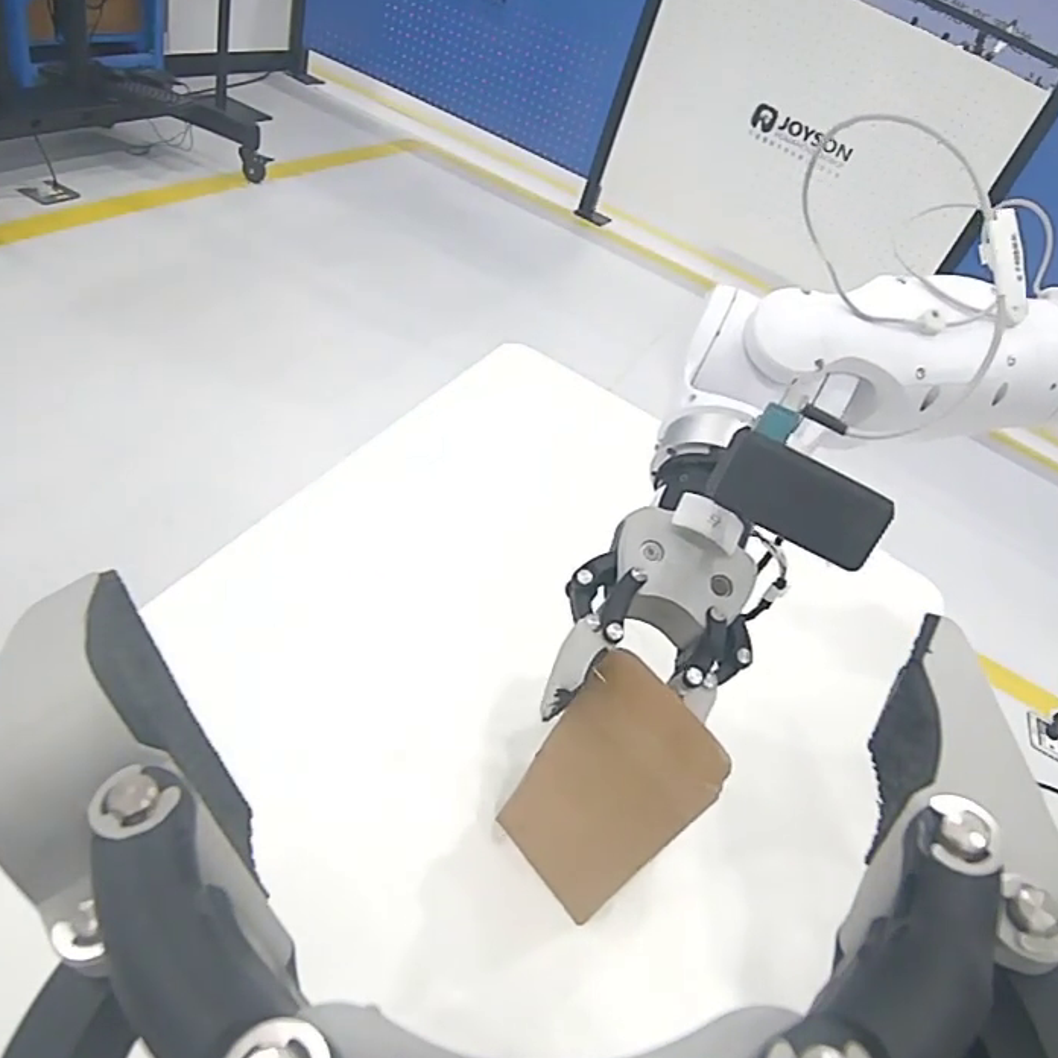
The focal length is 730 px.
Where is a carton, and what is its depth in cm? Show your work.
Location: (619, 798)
Endpoints: (552, 728), (663, 848)
Size in pixels = √((663 - 552)² + (848 - 728)²) = 163 px
Real size ≈ 8.1 cm
Depth = focal length × real size / size in pixels = 730 × 8.1 / 163 = 36.3 cm
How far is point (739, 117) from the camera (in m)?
2.695
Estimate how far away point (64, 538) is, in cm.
120.7
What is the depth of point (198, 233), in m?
2.010
